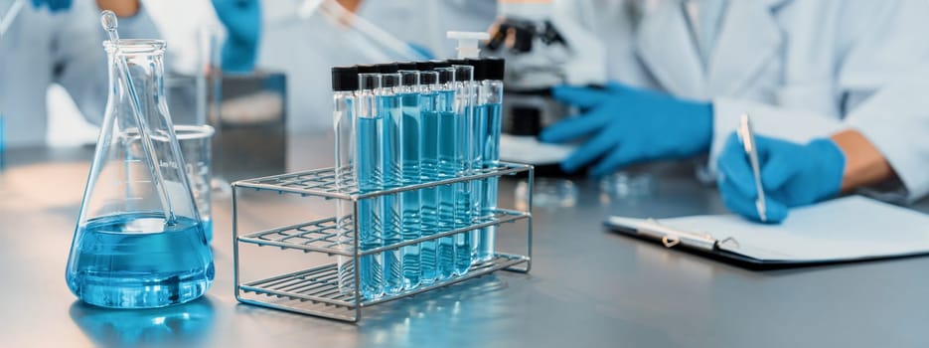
The erlenmeyer flask — how long is it?
Answer:
About 17.9 cm.
The pipette @ (136, 109) — how long is it?
Answer:
About 14.9 cm.
The test tube @ (370, 179) — how long is it?
Answer:
About 15.3 cm.
